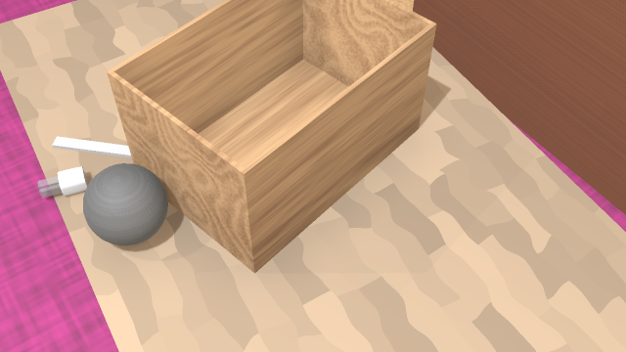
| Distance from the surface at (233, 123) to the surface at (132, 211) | 0.139 metres |
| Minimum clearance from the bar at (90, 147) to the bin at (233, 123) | 0.009 metres |
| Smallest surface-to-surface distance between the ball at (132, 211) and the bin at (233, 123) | 0.004 metres |
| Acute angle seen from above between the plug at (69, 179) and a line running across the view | 20 degrees |
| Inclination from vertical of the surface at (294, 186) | 0 degrees |
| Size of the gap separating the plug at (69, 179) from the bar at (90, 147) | 0.024 metres |
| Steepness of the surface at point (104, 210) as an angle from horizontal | 49 degrees |
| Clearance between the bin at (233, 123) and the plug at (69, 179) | 0.037 metres |
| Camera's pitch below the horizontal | 50 degrees |
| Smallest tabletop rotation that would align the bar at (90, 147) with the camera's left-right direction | 10 degrees |
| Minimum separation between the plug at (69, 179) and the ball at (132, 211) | 0.026 metres |
